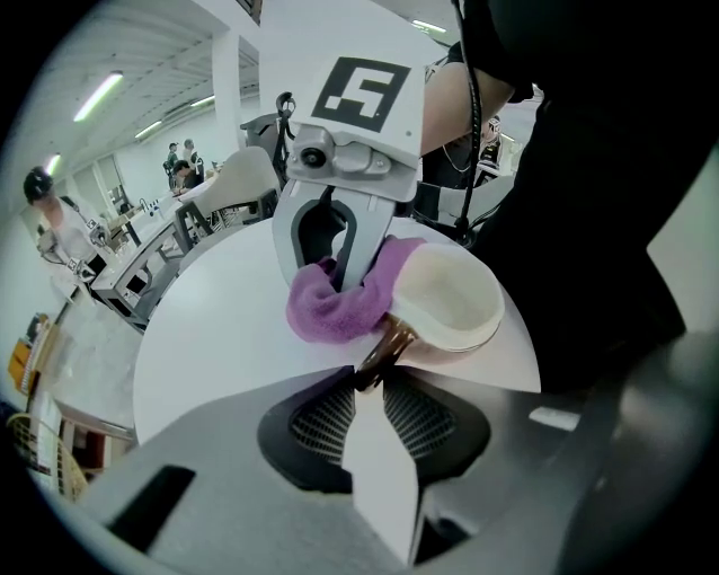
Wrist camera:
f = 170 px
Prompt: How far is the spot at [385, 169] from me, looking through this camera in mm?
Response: 105

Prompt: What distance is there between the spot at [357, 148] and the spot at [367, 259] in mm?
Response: 83

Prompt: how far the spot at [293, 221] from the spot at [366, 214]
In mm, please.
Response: 61

